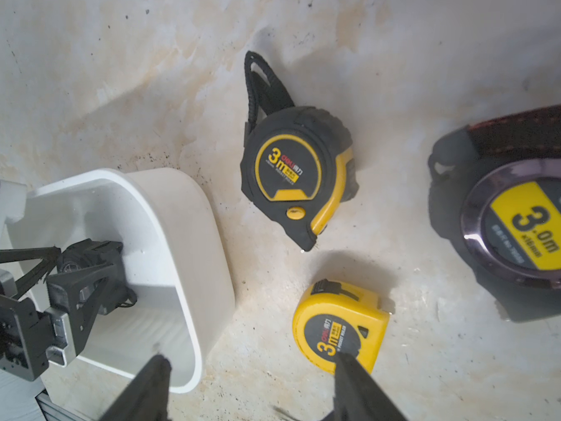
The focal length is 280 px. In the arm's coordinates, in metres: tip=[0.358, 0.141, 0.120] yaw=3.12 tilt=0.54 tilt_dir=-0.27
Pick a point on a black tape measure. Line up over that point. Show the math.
Black tape measure: pixel (297, 165)
Spot straight below the gripper: (340, 233)
Error right in the image ≈ -0.019 m
Error up in the image ≈ 0.047 m
Image right, in the arm's axes = (cos(yaw), sin(yaw)) = (cos(3.12), sin(3.12)) = (-1.000, 0.022)
Image up, in the arm's axes = (-sin(yaw), cos(yaw)) = (-0.022, -1.000)
Move = error right × image right + error up × image up = -0.019 × (-1.000, 0.022) + 0.047 × (-0.022, -1.000) = (0.018, -0.047) m
Goal = tip + move = (0.358, 0.141) + (0.018, -0.047) = (0.376, 0.094) m
Length of the move = √(0.018² + (-0.047)²) = 0.050 m
Lined up to begin with (within 0.02 m)? 0.050 ≥ 0.02, so no
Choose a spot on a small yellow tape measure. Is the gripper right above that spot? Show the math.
Small yellow tape measure: pixel (338, 320)
Spot straight below the gripper: (340, 233)
Error right in the image ≈ 0.010 m
Error up in the image ≈ -0.043 m
Image right, in the arm's axes = (cos(yaw), sin(yaw)) = (cos(3.12), sin(3.12)) = (-1.000, 0.022)
Image up, in the arm's axes = (-sin(yaw), cos(yaw)) = (-0.022, -1.000)
Move = error right × image right + error up × image up = 0.010 × (-1.000, 0.022) + (-0.043) × (-0.022, -1.000) = (-0.009, 0.043) m
Goal = tip + move = (0.358, 0.141) + (-0.009, 0.043) = (0.349, 0.184) m
Length of the move = √((-0.009)² + 0.043²) = 0.044 m
Lined up (within 0.02 m)? 0.044 ≥ 0.02, so no
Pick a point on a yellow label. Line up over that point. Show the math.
Yellow label: pixel (525, 209)
Spot straight below the gripper: (340, 233)
Error right in the image ≈ 0.074 m
Error up in the image ≈ 0.042 m
Image right, in the arm's axes = (cos(yaw), sin(yaw)) = (cos(3.12), sin(3.12)) = (-1.000, 0.022)
Image up, in the arm's axes = (-sin(yaw), cos(yaw)) = (-0.022, -1.000)
Move = error right × image right + error up × image up = 0.074 × (-1.000, 0.022) + 0.042 × (-0.022, -1.000) = (-0.075, -0.040) m
Goal = tip + move = (0.358, 0.141) + (-0.075, -0.040) = (0.283, 0.101) m
Length of the move = √((-0.075)² + (-0.040)²) = 0.085 m
Lined up to begin with (within 0.02 m)? 0.085 ≥ 0.02, so no
